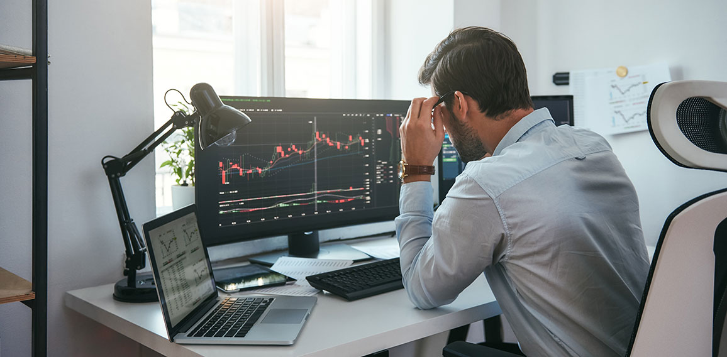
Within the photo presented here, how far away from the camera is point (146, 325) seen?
1.09 m

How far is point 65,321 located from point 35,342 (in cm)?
38

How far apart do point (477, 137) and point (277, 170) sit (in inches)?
22.5

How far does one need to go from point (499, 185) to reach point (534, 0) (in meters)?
1.83

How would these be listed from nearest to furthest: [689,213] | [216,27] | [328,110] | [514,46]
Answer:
[689,213]
[514,46]
[328,110]
[216,27]

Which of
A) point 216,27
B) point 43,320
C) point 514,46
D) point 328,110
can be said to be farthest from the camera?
point 216,27

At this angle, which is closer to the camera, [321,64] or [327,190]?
[327,190]

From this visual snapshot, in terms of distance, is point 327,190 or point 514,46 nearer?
point 514,46

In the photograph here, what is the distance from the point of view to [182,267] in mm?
1123

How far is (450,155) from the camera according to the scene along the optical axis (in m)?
2.01

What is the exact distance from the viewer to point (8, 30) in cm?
125

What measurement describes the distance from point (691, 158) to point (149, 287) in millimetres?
1089

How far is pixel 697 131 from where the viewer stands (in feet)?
2.38

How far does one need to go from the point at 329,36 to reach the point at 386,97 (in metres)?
0.36

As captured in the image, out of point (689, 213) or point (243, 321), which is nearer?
point (689, 213)

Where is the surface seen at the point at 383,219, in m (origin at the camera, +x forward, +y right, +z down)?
(1.81, 0.07, 0.13)

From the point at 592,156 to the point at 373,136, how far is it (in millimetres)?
789

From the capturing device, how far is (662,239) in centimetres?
71

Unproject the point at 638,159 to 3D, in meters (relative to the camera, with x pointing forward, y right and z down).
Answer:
(2.25, 1.11, -0.07)

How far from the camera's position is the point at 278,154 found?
154cm

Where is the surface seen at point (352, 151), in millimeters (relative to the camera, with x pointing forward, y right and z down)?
(1707, -34, -82)

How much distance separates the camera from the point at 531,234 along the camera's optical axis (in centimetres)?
99

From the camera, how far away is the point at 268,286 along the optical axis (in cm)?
136
